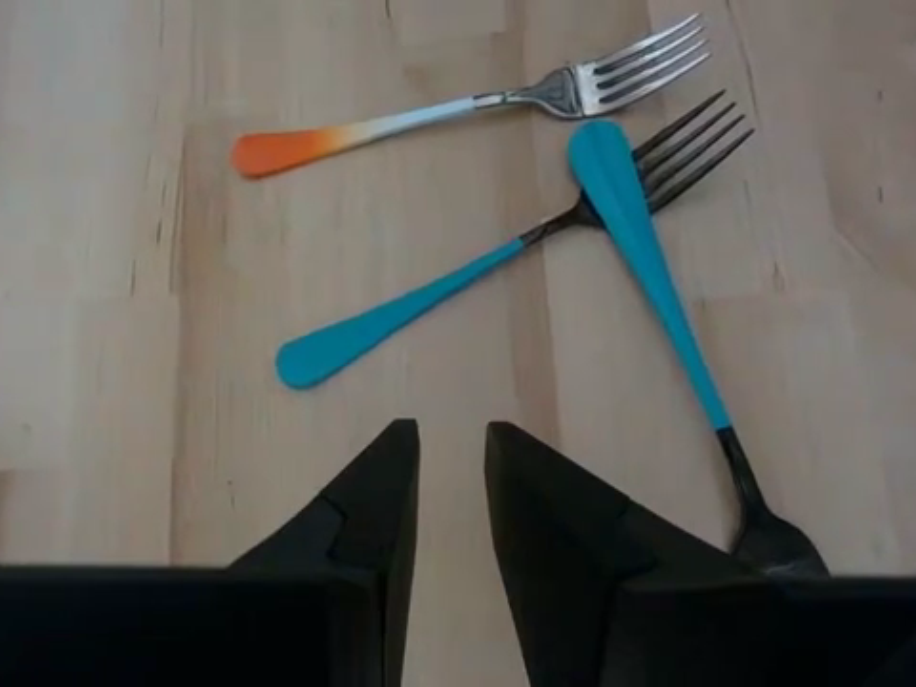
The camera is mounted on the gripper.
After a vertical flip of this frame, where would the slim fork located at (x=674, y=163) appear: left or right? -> right
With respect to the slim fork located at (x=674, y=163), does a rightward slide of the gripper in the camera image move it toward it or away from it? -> toward it
